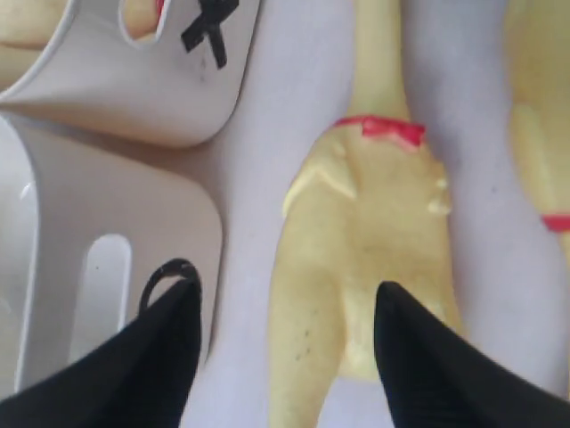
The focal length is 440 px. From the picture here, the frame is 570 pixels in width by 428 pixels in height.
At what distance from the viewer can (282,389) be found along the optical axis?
0.169 meters

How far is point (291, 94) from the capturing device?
286 mm

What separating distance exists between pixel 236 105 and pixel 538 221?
0.195m

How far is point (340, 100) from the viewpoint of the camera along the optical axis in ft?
0.885

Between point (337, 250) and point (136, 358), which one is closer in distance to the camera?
point (136, 358)

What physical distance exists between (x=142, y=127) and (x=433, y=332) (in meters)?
0.214

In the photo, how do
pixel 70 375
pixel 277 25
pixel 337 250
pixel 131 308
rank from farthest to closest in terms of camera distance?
pixel 277 25
pixel 131 308
pixel 337 250
pixel 70 375

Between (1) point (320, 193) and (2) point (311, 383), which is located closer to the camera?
(2) point (311, 383)

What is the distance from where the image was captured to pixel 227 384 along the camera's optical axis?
0.287 m

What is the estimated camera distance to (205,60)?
10.05 inches

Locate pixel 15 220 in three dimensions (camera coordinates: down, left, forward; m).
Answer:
(0.023, 0.233, 0.384)

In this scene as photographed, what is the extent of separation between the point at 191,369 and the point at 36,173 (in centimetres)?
10.8

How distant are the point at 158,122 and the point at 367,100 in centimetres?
12.0

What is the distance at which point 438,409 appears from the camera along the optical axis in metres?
0.075

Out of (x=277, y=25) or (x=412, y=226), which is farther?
(x=277, y=25)

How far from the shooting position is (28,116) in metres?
0.210

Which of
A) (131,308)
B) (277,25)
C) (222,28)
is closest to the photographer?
(131,308)

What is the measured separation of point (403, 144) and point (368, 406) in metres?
0.147

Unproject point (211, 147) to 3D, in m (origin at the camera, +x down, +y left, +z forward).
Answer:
(-0.033, 0.051, 0.310)

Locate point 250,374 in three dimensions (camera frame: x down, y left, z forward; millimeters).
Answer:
(115, 21, 281)

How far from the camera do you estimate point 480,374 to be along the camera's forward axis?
74 mm

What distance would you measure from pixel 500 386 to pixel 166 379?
6.3 cm

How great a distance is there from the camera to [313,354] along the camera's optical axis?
17.2 centimetres
